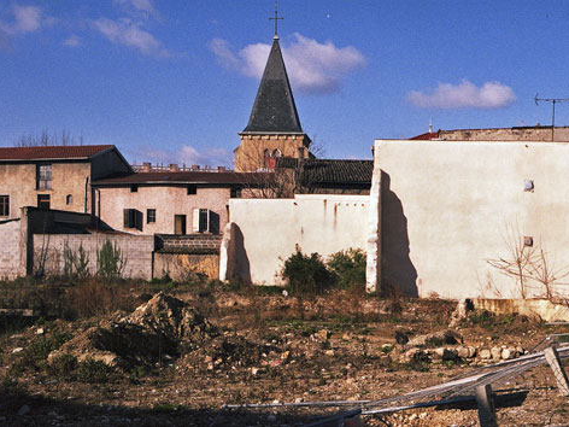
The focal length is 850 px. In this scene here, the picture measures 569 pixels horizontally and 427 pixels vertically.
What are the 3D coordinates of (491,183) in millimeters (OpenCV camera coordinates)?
(7759, -1113, 31178)

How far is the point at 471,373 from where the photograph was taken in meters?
11.8

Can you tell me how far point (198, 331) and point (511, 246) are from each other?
15895mm

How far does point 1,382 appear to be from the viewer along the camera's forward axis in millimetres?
14196

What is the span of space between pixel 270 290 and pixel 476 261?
7.88 metres

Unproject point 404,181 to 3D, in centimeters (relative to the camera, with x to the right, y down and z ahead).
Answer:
(456, -122, 3185)

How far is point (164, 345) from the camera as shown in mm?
17672

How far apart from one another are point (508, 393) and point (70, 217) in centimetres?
3926

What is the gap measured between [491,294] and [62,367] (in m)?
19.7

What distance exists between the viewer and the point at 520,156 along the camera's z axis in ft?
102

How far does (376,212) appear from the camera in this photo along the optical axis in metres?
30.8

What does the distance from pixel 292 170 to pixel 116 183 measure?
12.8 meters

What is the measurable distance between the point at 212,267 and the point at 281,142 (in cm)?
3921

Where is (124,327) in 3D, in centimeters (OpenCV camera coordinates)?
(-316, 227, 1729)

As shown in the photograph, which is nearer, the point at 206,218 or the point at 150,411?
the point at 150,411

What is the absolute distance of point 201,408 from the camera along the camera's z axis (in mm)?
11898

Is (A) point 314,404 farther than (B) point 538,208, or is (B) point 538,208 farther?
(B) point 538,208

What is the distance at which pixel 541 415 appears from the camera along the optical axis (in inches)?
391

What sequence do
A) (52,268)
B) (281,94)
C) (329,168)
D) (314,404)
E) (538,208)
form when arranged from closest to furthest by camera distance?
1. (314,404)
2. (538,208)
3. (52,268)
4. (329,168)
5. (281,94)

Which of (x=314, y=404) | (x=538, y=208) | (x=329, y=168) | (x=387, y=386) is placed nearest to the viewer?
(x=314, y=404)

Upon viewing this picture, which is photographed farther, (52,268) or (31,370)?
(52,268)

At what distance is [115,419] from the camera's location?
36.6 ft

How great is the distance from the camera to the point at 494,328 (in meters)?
23.4
